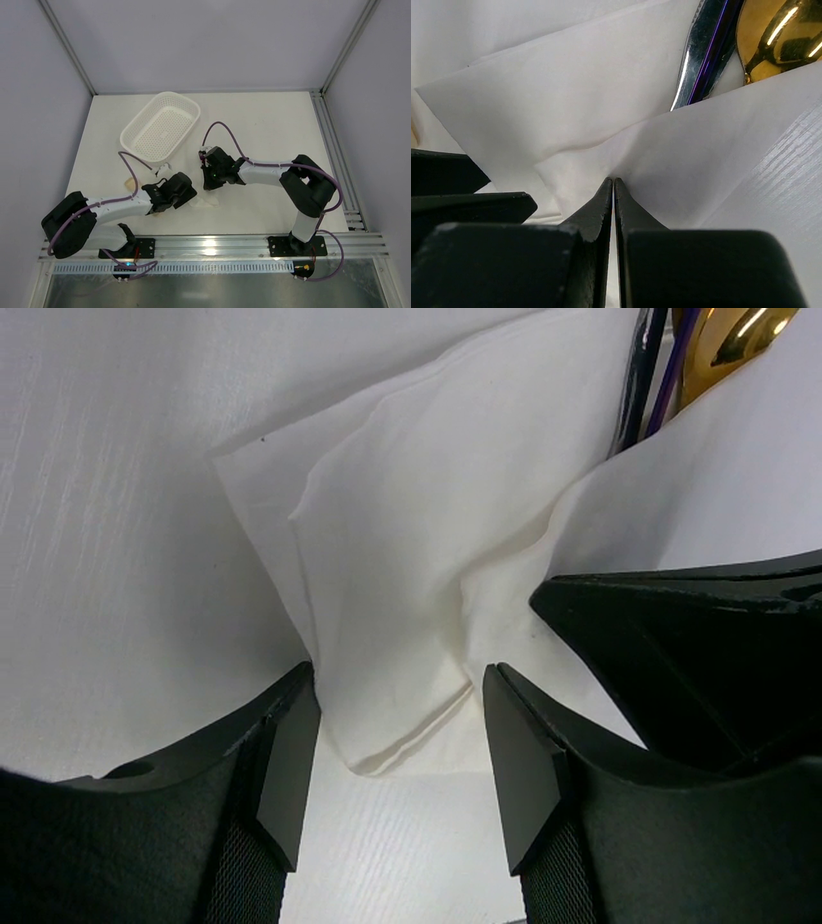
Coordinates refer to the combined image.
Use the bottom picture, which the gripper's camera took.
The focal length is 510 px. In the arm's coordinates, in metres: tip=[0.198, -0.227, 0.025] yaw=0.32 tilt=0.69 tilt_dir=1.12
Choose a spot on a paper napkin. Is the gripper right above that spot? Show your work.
Paper napkin: at (411, 539)
Spot straight below the gripper: (380, 661)
Error right in the picture ≈ 0.010 m
Error up in the picture ≈ 0.038 m
Picture right, in the arm's axes = (cos(yaw), sin(yaw)) = (cos(0.32), sin(0.32)) = (0.949, 0.315)
Picture up, in the arm's axes = (-sin(yaw), cos(yaw)) = (-0.315, 0.949)
Move = error right * picture right + error up * picture up = 0.010 * (0.949, 0.315) + 0.038 * (-0.315, 0.949) = (-0.002, 0.039) m
Goal = tip + move = (0.198, -0.227) + (-0.002, 0.039) = (0.196, -0.188) m
Length of the move = sqrt((-0.002)^2 + 0.039^2) = 0.039 m
Lined up (within 0.02 m)? 0.039 >= 0.02, so no
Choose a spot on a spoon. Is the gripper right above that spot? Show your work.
Spoon: at (740, 340)
Spot straight below the gripper: (380, 661)
Error right in the picture ≈ 0.122 m
Error up in the picture ≈ 0.095 m
Picture right, in the arm's axes = (cos(yaw), sin(yaw)) = (cos(0.32), sin(0.32)) = (0.949, 0.315)
Picture up, in the arm's axes = (-sin(yaw), cos(yaw)) = (-0.315, 0.949)
Move = error right * picture right + error up * picture up = 0.122 * (0.949, 0.315) + 0.095 * (-0.315, 0.949) = (0.086, 0.129) m
Goal = tip + move = (0.198, -0.227) + (0.086, 0.129) = (0.284, -0.098) m
Length of the move = sqrt(0.086^2 + 0.129^2) = 0.155 m
Lined up (within 0.02 m)? 0.155 >= 0.02, so no
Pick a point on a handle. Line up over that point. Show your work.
Handle: at (649, 372)
Spot straight below the gripper: (380, 661)
Error right in the picture ≈ 0.099 m
Error up in the picture ≈ 0.085 m
Picture right, in the arm's axes = (cos(yaw), sin(yaw)) = (cos(0.32), sin(0.32)) = (0.949, 0.315)
Picture up, in the arm's axes = (-sin(yaw), cos(yaw)) = (-0.315, 0.949)
Move = error right * picture right + error up * picture up = 0.099 * (0.949, 0.315) + 0.085 * (-0.315, 0.949) = (0.067, 0.112) m
Goal = tip + move = (0.198, -0.227) + (0.067, 0.112) = (0.265, -0.115) m
Length of the move = sqrt(0.067^2 + 0.112^2) = 0.131 m
Lined up before the move (within 0.02 m)? 0.131 >= 0.02, so no
